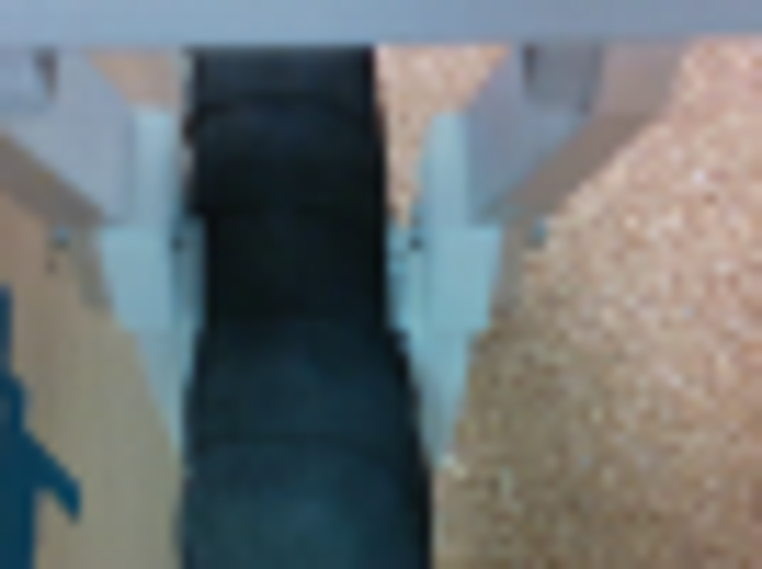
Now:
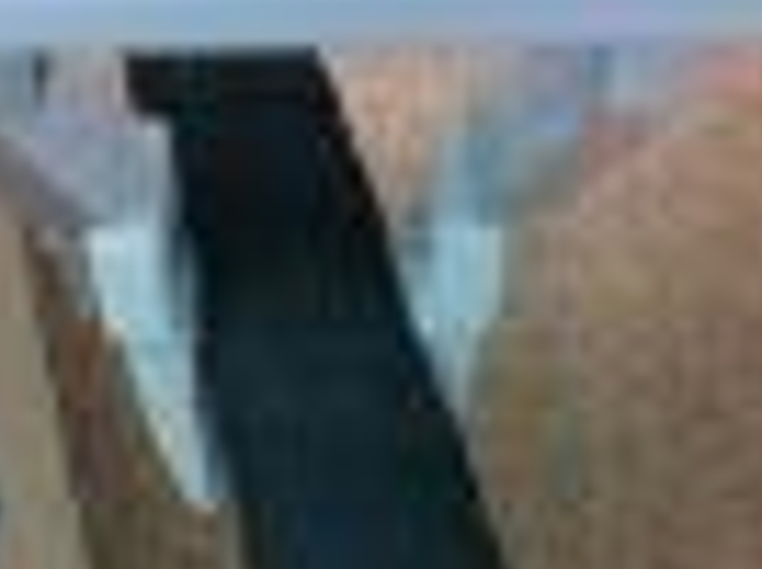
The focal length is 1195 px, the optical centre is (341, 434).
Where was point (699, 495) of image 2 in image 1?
out of view
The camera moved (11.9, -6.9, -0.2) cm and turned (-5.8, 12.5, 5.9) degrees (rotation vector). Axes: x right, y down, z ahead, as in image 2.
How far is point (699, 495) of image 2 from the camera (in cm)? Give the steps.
In image 1: out of view, so can't triangulate
Depth ≈ 28.7 cm
